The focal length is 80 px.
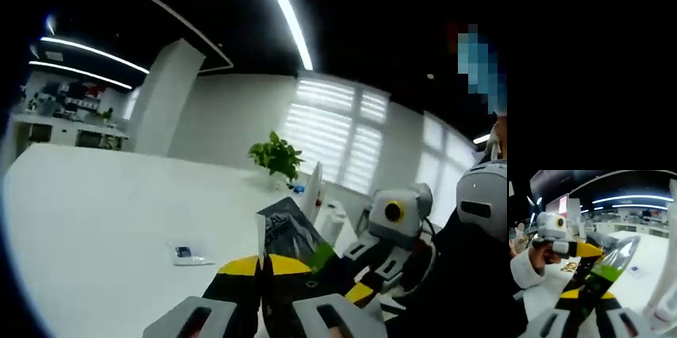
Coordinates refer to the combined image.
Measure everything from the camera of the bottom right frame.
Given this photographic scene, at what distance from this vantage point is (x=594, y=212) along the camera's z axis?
4.729m

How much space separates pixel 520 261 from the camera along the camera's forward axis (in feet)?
0.503

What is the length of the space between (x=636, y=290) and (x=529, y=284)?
30.8 cm

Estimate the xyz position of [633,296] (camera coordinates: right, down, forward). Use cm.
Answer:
(9.9, 9.9, 15.5)

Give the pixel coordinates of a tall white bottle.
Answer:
(673,296)

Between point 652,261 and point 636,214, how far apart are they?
4.897 metres

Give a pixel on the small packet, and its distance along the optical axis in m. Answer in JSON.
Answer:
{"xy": [635, 268], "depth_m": 0.253}

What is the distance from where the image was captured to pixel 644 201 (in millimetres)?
3153

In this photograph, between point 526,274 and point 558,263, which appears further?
point 558,263

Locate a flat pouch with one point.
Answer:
(613, 262)

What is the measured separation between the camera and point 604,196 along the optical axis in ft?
12.778

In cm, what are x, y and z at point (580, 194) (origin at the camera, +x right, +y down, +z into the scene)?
(-67.5, -360.3, 381.2)

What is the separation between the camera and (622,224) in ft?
8.139

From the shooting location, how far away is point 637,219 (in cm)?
392.5

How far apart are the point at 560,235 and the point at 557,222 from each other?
0.039 m

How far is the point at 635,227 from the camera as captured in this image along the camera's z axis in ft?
7.135

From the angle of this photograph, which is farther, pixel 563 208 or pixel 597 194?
pixel 597 194

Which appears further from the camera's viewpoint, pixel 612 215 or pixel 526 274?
pixel 612 215

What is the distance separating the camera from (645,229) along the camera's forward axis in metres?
1.795

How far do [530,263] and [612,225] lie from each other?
106.90 inches
